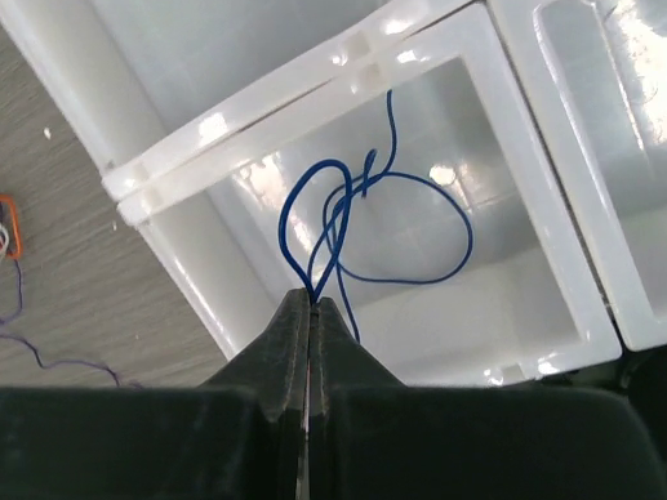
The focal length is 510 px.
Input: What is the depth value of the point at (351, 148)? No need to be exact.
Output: Somewhere near 23 centimetres.
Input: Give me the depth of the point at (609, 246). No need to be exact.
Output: Maybe 15 centimetres.
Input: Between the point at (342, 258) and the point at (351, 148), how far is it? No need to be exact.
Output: About 6 centimetres, straight-line.
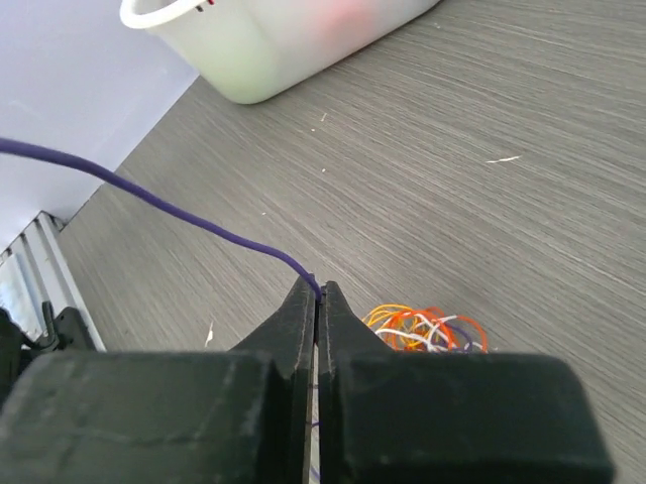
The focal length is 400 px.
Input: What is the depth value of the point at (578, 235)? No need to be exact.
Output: Somewhere near 26 centimetres.
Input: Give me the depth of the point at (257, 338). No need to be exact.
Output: Maybe 9 centimetres.
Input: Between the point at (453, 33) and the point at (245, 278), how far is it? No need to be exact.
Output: About 31 centimetres, straight-line.
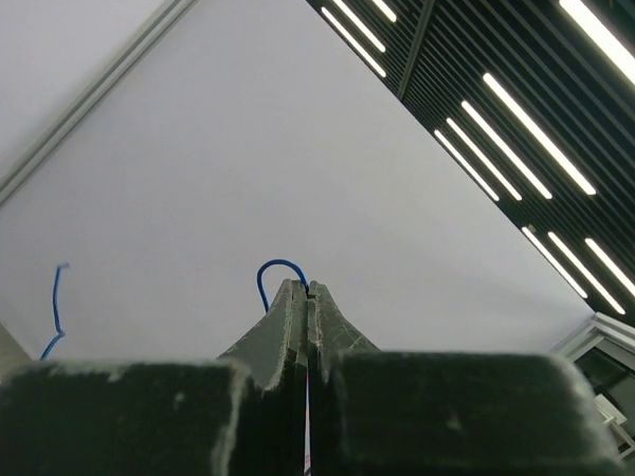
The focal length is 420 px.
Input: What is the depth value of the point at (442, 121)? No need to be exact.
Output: Somewhere near 374 centimetres.
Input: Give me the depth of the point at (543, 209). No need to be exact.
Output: Maybe 354 centimetres.
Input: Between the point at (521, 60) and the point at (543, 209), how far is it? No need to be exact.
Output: About 175 centimetres, straight-line.
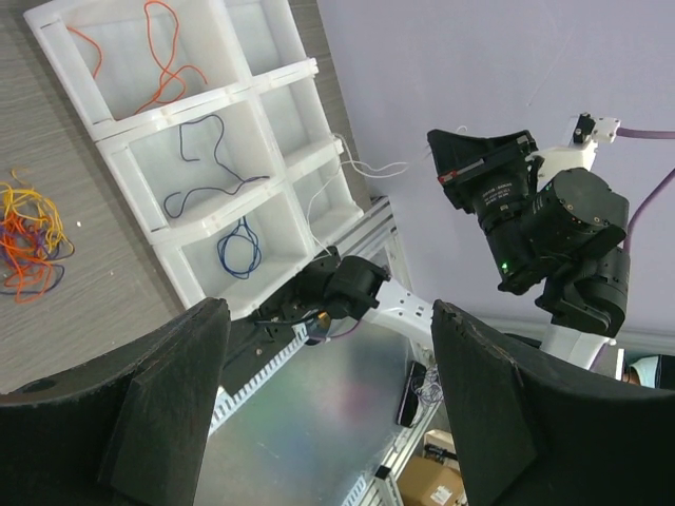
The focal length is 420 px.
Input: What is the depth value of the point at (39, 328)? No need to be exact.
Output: Somewhere near 40 centimetres.
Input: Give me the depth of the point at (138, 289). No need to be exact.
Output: Maybe 48 centimetres.
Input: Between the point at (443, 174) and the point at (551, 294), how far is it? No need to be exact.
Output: About 16 centimetres, straight-line.
